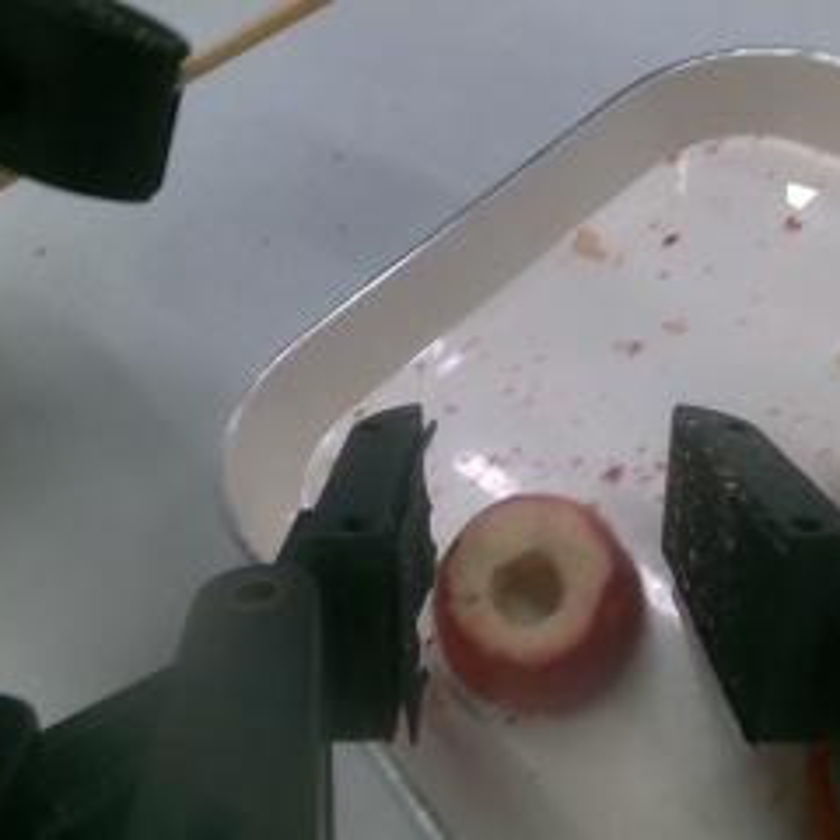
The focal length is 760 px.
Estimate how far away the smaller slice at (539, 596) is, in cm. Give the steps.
Real size ~ 3.0 cm
Edge pixels: (539, 495), (539, 712)
Apparent size = 712 - 495 = 217 px
Depth = focal length * real size / apparent size = 760 * 3.0 / 217 = 10.5 cm
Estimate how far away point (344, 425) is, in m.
0.154
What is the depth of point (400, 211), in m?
0.197
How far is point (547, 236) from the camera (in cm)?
16.8
